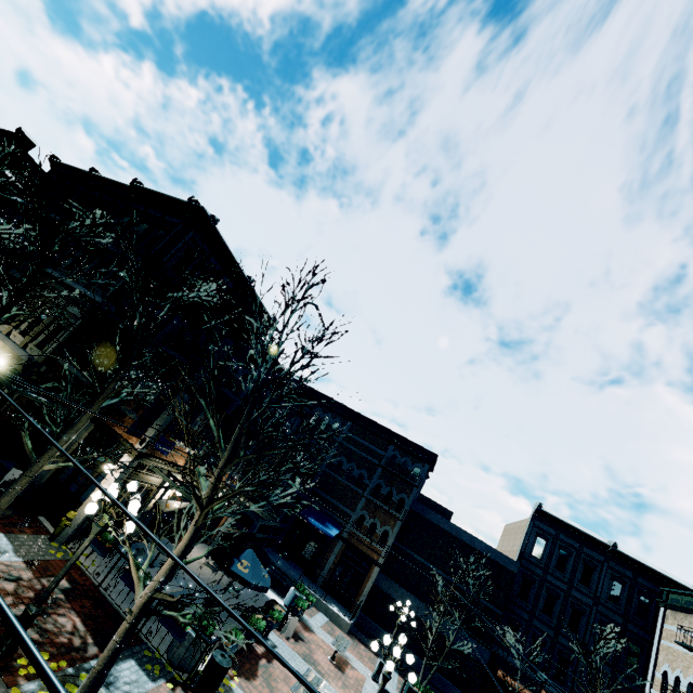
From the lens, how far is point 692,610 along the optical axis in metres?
18.5

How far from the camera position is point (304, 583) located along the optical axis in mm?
22672

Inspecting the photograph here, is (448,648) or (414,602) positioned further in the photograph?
(414,602)

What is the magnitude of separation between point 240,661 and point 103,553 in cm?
581

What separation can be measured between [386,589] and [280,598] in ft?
30.3

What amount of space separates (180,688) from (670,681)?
80.6ft

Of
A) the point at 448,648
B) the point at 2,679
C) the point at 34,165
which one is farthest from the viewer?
the point at 34,165

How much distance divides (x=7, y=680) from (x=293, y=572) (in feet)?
63.6

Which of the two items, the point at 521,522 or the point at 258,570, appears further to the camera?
the point at 521,522

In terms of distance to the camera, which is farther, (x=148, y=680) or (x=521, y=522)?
(x=521, y=522)

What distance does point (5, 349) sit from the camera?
15.8 metres

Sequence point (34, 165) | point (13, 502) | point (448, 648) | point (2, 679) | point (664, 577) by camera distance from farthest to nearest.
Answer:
point (34, 165) → point (664, 577) → point (448, 648) → point (13, 502) → point (2, 679)

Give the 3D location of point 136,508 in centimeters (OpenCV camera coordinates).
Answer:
(-479, 370, 793)

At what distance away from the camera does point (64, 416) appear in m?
10.4

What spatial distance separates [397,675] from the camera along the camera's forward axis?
19344 mm

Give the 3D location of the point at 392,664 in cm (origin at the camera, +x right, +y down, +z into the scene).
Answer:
(130, 897, 978)

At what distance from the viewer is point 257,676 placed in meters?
11.4

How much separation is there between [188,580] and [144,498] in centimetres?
393

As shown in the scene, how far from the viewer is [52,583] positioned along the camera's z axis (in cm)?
735

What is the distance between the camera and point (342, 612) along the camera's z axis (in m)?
21.9

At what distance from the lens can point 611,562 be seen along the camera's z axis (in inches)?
966

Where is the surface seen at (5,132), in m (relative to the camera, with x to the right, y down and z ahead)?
(-26.95, -16.92, 27.42)

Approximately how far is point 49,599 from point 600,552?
3152cm
